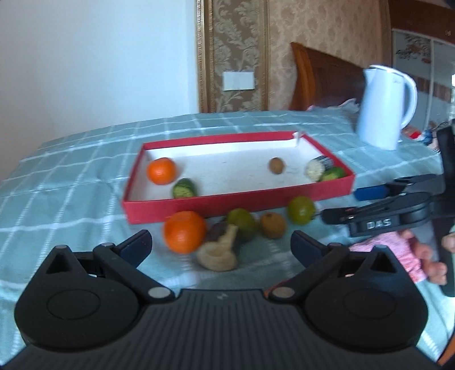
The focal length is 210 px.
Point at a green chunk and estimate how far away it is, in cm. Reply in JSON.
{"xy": [184, 188], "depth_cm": 24.8}
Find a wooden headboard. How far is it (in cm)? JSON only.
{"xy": [327, 80], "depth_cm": 117.8}
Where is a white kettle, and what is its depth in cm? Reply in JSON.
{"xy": [381, 121], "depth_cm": 44.0}
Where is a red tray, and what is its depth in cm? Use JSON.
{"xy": [144, 203], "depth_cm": 21.5}
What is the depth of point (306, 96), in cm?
107.5
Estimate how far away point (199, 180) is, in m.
0.314
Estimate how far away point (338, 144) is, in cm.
46.5
